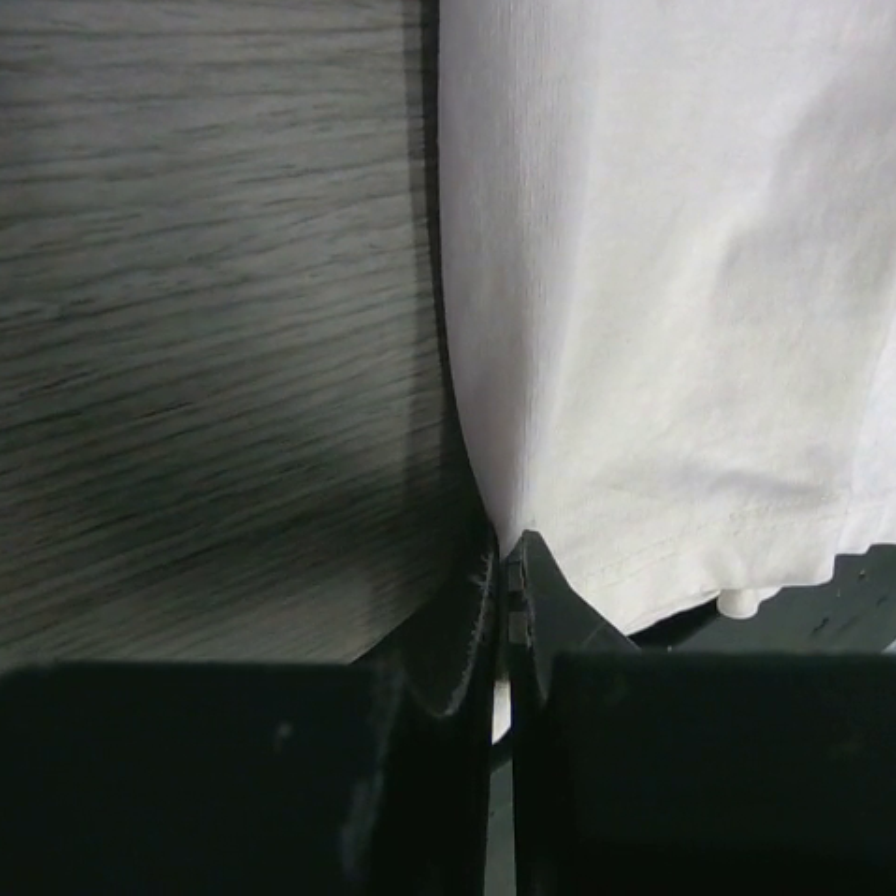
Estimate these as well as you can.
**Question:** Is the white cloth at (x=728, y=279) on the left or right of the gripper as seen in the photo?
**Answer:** right

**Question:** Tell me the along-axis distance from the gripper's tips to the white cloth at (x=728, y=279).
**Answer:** approx. 50 millimeters

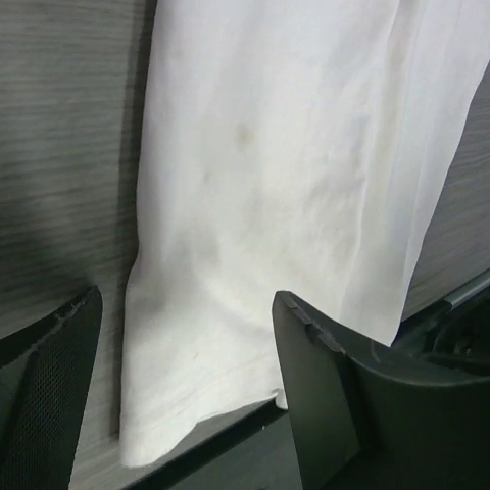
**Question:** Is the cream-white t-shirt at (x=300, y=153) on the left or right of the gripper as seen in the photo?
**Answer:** right

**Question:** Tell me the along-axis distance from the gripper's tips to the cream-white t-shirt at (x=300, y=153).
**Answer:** approx. 76 millimeters

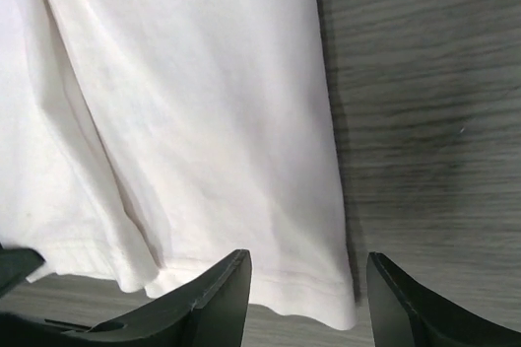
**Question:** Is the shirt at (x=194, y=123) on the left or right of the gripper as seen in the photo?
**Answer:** left

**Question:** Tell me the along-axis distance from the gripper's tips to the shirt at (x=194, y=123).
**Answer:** approx. 49 millimeters

